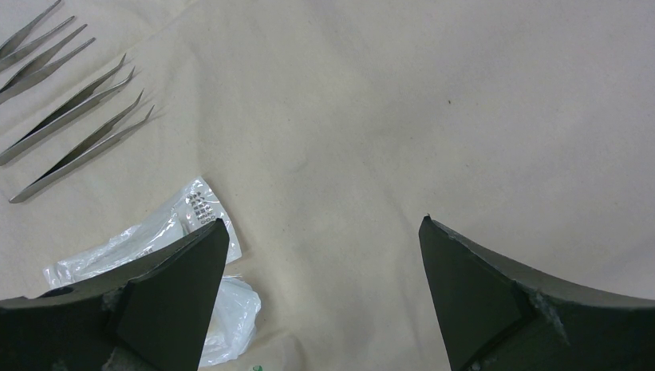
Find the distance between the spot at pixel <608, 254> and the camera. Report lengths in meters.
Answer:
0.212
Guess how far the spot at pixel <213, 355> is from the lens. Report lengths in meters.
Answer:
0.215
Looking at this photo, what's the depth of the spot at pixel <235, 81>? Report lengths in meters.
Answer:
0.233
